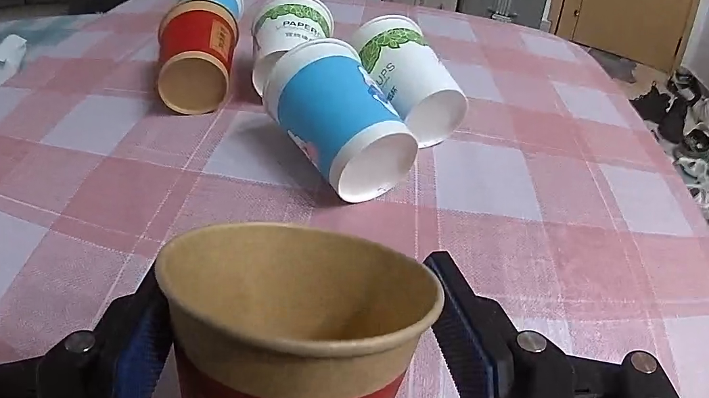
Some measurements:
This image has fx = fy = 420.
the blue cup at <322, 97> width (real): 5.5 centimetres
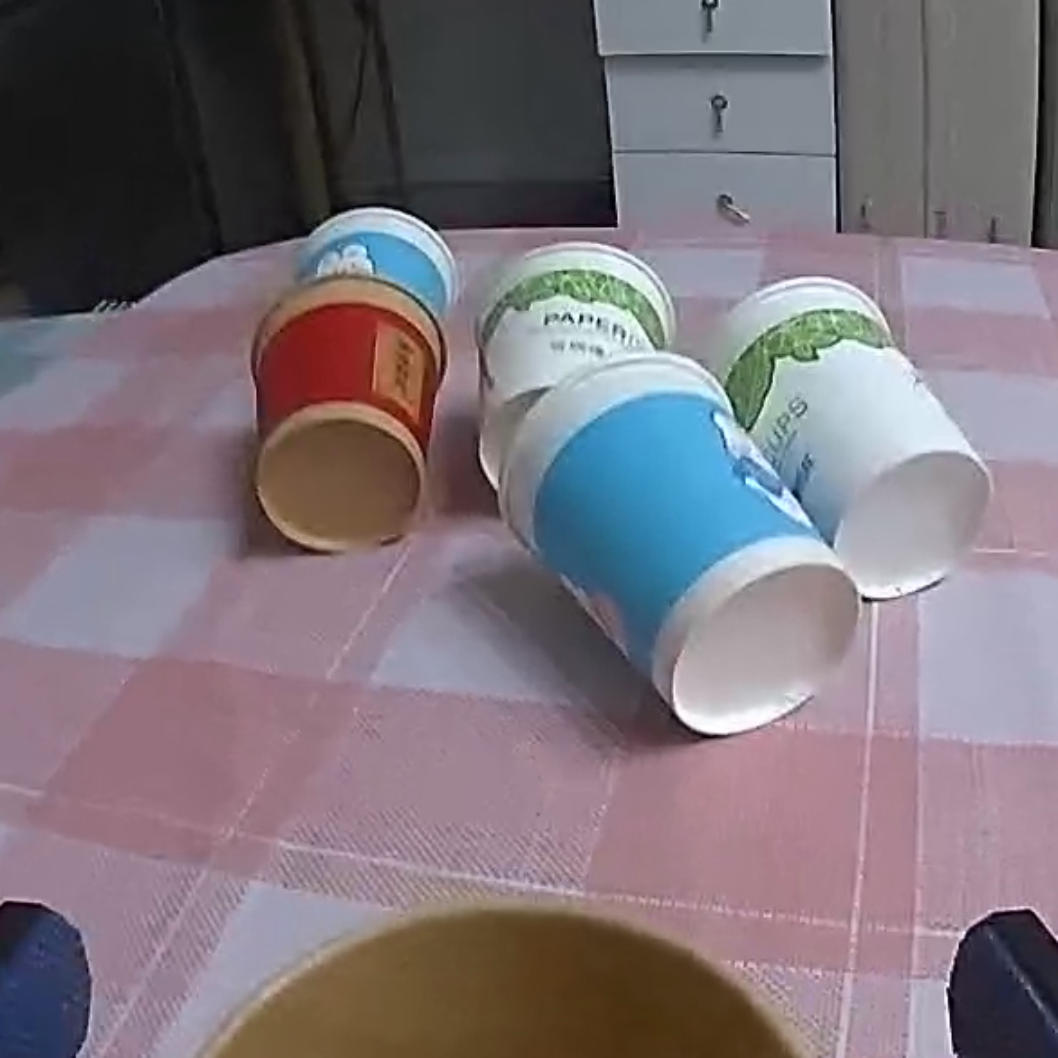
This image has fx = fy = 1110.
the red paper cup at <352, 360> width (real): 5.7 centimetres
